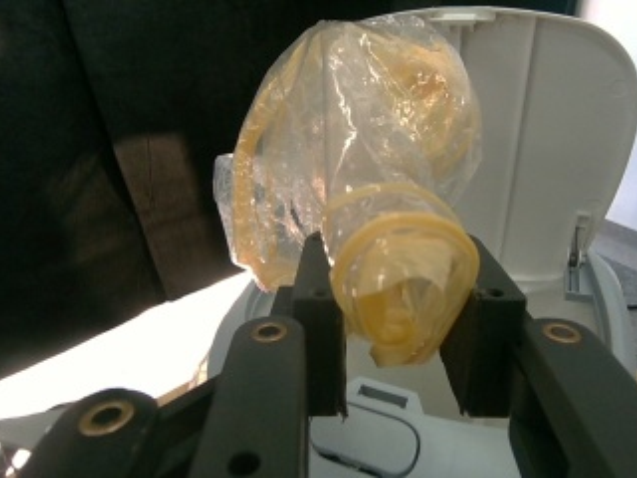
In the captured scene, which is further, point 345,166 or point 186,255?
point 186,255

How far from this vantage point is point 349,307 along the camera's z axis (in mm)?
77

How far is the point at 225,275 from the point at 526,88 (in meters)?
1.258

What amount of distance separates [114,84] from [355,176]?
106.4cm

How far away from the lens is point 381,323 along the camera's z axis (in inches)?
3.01

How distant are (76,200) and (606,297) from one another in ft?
3.637

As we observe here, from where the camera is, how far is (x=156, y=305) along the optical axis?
1.293 m

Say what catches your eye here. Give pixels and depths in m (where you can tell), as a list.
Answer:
- bin lid (570, 140): 0.203 m
- crumpled plastic wrap (369, 190)

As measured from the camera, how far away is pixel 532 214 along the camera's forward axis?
0.231 meters

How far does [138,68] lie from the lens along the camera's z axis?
100.2cm

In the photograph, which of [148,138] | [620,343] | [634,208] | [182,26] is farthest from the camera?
[634,208]

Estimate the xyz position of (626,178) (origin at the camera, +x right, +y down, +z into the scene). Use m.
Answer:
(1.145, -0.227, 1.518)

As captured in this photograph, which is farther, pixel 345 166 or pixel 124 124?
pixel 124 124

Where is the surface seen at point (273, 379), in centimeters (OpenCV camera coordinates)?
(-0.6, 2.0, 6.1)

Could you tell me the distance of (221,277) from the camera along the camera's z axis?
4.523 feet

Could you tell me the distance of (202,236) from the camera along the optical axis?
50.09 inches

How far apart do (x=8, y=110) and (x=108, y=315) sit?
0.564 meters

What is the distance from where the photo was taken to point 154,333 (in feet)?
4.112
